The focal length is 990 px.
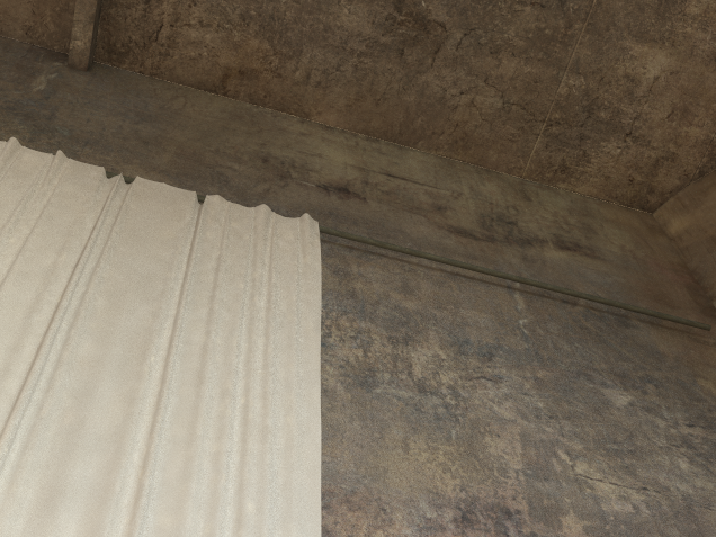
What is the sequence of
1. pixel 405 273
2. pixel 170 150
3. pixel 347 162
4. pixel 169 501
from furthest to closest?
pixel 347 162 → pixel 170 150 → pixel 405 273 → pixel 169 501

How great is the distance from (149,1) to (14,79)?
1.63 meters

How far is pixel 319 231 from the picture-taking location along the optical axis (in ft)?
26.1

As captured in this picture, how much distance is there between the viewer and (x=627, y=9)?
10.3 m

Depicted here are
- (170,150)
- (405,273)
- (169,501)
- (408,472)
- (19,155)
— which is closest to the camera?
(169,501)

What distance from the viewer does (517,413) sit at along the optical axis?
6.71m

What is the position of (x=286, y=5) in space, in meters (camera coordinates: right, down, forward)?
(-0.71, -2.59, 10.19)

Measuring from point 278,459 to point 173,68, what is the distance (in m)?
6.17

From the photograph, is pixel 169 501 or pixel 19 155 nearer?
pixel 169 501

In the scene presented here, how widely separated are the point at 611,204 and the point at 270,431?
691 cm

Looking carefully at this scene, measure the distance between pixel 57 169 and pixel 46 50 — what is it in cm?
319

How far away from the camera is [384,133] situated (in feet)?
35.5

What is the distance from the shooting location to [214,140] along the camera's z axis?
31.0 feet

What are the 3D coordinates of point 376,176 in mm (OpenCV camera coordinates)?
(181, -892, 9872)

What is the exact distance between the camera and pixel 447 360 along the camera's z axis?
7.07 metres

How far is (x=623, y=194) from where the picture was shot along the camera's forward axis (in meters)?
11.2

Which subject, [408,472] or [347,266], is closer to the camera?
[408,472]

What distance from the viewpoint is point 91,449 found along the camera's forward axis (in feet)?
16.0

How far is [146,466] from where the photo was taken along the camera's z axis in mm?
4841

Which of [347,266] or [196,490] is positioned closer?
[196,490]

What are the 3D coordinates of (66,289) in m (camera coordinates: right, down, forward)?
(-1.77, 0.13, 6.01)

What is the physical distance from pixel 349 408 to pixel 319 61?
5224 millimetres

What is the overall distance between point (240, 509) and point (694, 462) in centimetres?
356
